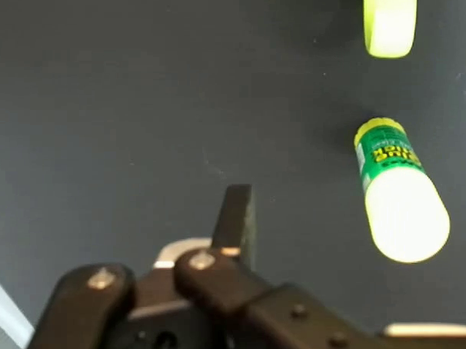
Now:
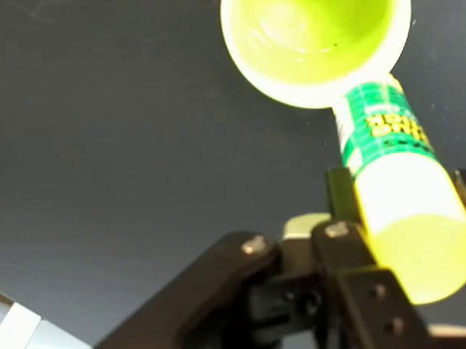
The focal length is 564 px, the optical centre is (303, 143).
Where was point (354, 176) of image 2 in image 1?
moved
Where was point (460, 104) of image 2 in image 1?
out of view
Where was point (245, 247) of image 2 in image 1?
on the gripper
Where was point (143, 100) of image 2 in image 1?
out of view
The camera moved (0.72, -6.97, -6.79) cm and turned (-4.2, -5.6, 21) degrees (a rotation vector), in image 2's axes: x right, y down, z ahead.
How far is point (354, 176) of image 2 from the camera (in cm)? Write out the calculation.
Match in image 1: it moved, so can't triangulate
Depth by eye: about 16.5 cm
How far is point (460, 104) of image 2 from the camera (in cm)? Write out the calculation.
Match in image 1: out of view, so can't triangulate
Depth by eye: about 37.0 cm
